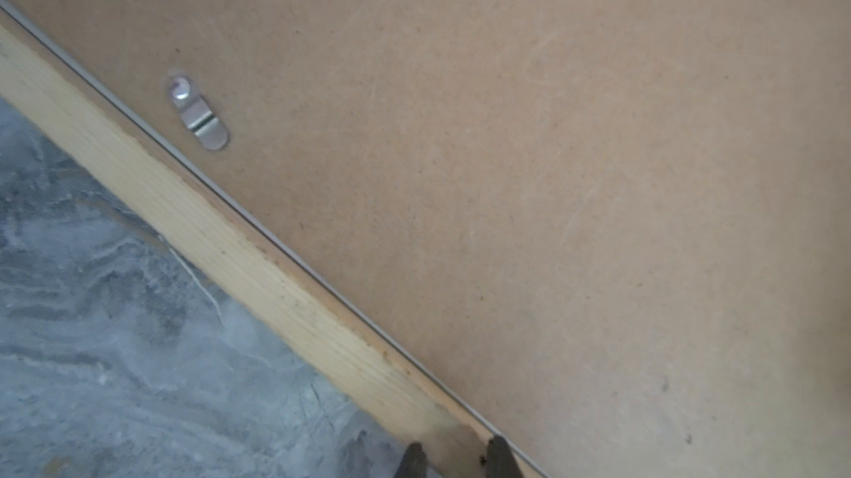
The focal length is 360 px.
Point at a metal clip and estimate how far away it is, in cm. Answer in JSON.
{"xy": [201, 121], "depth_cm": 10.6}
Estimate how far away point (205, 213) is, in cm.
10.2
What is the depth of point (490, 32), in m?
0.110
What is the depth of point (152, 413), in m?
0.113
